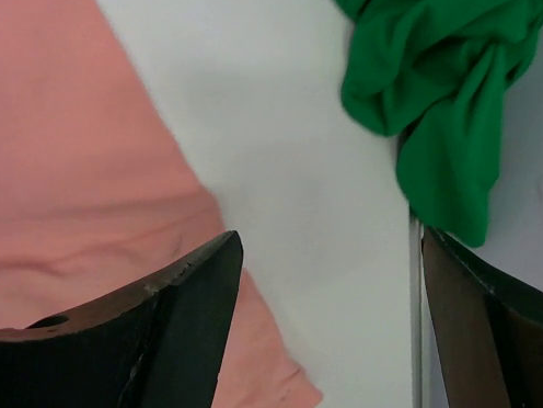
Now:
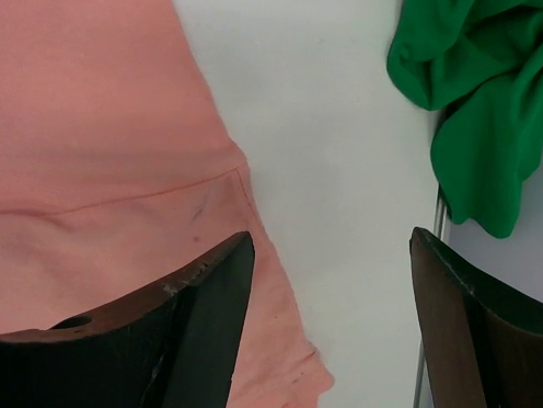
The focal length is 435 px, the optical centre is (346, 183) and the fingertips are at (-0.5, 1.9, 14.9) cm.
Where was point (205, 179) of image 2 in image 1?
[179, 221]
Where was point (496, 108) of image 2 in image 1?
[443, 128]
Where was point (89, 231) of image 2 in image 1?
[79, 276]
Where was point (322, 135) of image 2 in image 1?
[288, 170]
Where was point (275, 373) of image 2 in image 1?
[263, 392]
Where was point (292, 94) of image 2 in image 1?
[256, 138]
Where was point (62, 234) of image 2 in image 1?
[56, 280]
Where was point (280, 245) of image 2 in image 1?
[257, 273]
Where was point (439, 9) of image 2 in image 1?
[379, 48]
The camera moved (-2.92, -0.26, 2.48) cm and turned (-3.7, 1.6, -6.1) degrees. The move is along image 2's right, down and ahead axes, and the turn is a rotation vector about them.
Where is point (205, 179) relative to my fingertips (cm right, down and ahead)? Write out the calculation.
Same point in image 1: (179, 221)
Lens distortion: small
With the camera's turn undone = (179, 221) rotated by (3.7, -1.6, 6.1) degrees = (164, 174)
Disparity in x = 164 − 205 = -41 px
Pixels from centre = 164 − 346 = -182 px
Depth = (focal length × move right − pixels from centre × move ahead) ÷ disparity = (435 × (-2.92) − (-182) × 2.48) ÷ (-41) = (-1270.2 − (-451.36)) ÷ (-41) = -818.84 ÷ (-41) = 20.0 cm
Right of the camera = (x − centre x) × depth ÷ focal length = (205 − 346) × 20.0 ÷ 435 = -6.5 cm
Down from the camera = (y − centre y) × depth ÷ focal length = (179 − 183) × 20.0 ÷ 435 = -0.2 cm
From the fingertips = (right, down, depth) − fingertips = (-6.5, -0.2, 20.0) − (-0.5, 1.9, 14.9) = (-6.0, -2.1, 5.1) cm
Would closing now pinch that exact spot? no
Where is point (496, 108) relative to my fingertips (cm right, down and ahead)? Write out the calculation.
Same point in image 1: (443, 128)
Lens distortion: small
With the camera's turn undone = (443, 128) rotated by (3.7, -1.6, 6.1) degrees = (438, 110)
Disparity in x = 438 − 496 = -58 px
Pixels from centre = 438 − 346 = 92 px
Depth = (focal length × move right − pixels from centre × move ahead) ÷ disparity = (435 × (-2.92) − 92 × 2.48) ÷ (-58) = (-1270.2 − 228.16) ÷ (-58) = -1498.36 ÷ (-58) = 25.8 cm
Right of the camera = (x − centre x) × depth ÷ focal length = (496 − 346) × 25.8 ÷ 435 = 8.9 cm
Down from the camera = (y − centre y) × depth ÷ focal length = (108 − 183) × 25.8 ÷ 435 = -4.4 cm
From the fingertips = (right, down, depth) − fingertips = (8.9, -4.4, 25.8) − (-0.5, 1.9, 14.9) = (9.4, -6.3, 10.9) cm
Would closing now pinch that exact spot? no
